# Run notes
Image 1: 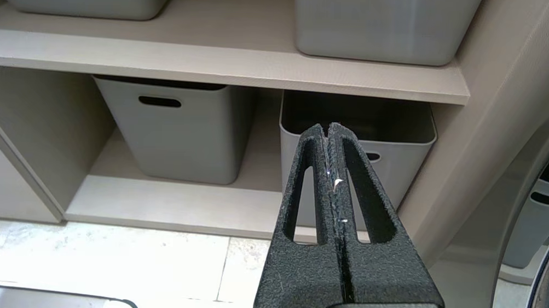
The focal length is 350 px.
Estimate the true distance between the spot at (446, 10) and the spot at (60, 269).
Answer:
33.4 inches
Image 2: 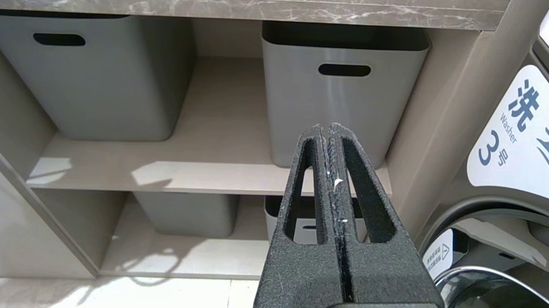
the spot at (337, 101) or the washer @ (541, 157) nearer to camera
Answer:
the washer @ (541, 157)
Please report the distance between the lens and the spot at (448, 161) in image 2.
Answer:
20.7 inches
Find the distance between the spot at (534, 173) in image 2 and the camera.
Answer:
11.5 inches
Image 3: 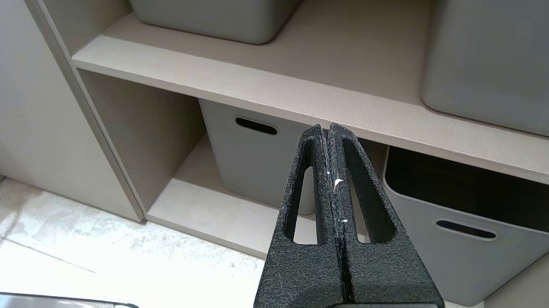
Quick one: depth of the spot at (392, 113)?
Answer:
16.8 inches
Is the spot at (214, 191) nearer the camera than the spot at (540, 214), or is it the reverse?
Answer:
the spot at (540, 214)
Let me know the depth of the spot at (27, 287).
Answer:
29.9 inches
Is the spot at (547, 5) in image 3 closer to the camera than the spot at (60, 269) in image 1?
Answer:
yes
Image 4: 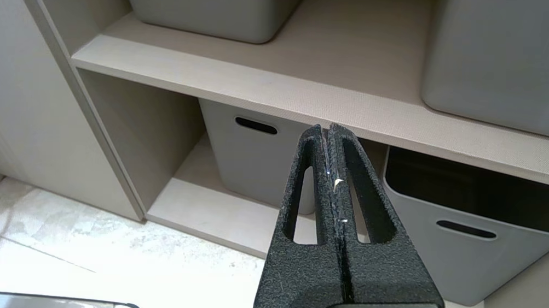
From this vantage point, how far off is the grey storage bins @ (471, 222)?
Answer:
18.5 inches
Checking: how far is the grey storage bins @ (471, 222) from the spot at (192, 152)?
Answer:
26.5 inches
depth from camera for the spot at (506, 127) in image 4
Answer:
15.9 inches
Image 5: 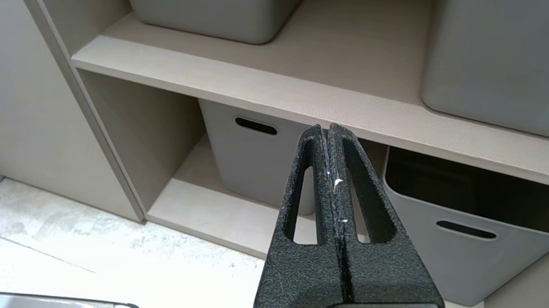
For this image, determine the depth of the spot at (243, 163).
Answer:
28.6 inches
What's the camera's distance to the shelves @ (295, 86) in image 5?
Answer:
18.3 inches
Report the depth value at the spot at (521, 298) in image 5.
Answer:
21.3 inches
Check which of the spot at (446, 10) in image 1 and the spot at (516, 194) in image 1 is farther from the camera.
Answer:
the spot at (446, 10) in image 1
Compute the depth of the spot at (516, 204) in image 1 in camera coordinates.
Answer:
13.9 inches
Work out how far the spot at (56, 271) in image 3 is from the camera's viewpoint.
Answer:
30.6 inches
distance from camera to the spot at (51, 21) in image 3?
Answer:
18.6 inches
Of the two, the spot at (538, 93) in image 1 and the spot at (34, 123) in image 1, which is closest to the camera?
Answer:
the spot at (538, 93) in image 1
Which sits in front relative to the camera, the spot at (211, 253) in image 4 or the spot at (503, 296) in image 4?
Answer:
the spot at (503, 296) in image 4
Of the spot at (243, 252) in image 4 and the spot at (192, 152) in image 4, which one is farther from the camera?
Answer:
the spot at (192, 152) in image 4
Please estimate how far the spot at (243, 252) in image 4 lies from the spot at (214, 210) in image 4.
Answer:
4.6 inches
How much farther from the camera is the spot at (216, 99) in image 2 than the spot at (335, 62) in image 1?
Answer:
15.3 inches
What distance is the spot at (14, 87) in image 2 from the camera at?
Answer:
26.8 inches
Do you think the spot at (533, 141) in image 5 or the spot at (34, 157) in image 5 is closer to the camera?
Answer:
the spot at (533, 141) in image 5
